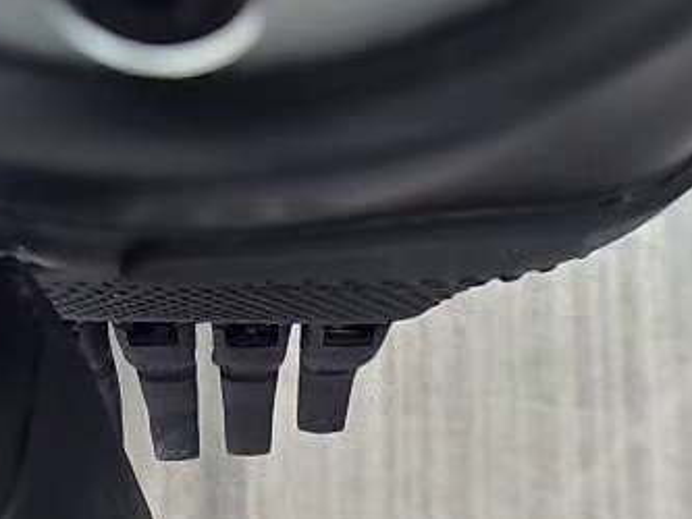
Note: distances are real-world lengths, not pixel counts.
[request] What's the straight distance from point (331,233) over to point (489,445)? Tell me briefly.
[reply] Close to 0.636 m.
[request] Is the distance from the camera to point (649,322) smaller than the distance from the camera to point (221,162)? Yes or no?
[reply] no
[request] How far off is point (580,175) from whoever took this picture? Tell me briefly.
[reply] About 0.069 m.
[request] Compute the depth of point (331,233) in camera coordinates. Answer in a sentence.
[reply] That's 0.067 m.
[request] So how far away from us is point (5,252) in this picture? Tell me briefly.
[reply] Roughly 0.061 m from the viewpoint.
